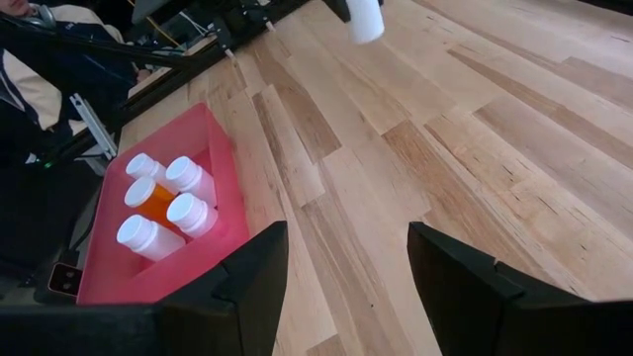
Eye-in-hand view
In this image, the white bottle located at (148, 237) sits on the gripper's left.
In the gripper frame, the vertical correction needed to align with the white bottle located at (148, 237) is 14 cm down.
Along the tool axis, the white bottle located at (148, 237) sits beyond the tool tip by 22 cm.
